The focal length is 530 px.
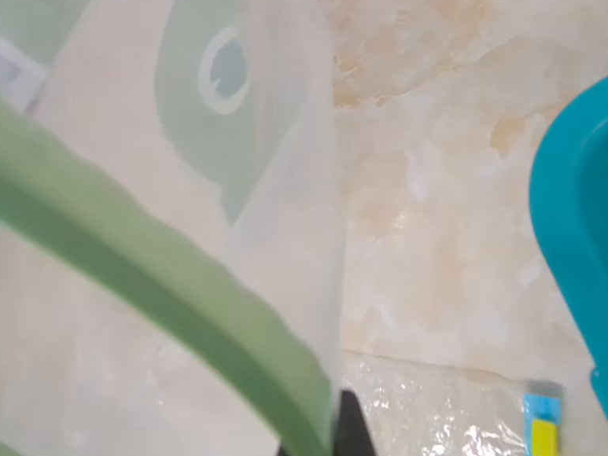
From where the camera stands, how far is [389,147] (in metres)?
0.300

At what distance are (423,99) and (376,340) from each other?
12.5 centimetres

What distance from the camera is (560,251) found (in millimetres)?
147

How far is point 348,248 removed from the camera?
1.008ft

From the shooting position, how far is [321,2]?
0.345 meters

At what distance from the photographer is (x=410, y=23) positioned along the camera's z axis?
0.302m

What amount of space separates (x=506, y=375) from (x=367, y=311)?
0.077m

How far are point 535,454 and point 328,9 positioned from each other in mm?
262

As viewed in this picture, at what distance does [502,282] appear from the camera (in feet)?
0.836

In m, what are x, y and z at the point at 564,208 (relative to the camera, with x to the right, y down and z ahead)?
(0.075, -0.006, 0.147)

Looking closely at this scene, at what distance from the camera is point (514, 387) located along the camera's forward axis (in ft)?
0.810

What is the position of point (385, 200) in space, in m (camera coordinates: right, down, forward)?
(0.046, -0.016, 0.297)

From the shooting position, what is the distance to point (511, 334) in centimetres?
25.0

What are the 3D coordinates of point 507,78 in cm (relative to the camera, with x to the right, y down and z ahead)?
(10.8, -7.4, 26.3)

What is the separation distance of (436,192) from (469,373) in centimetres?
8.4

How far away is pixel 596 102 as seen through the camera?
0.146m
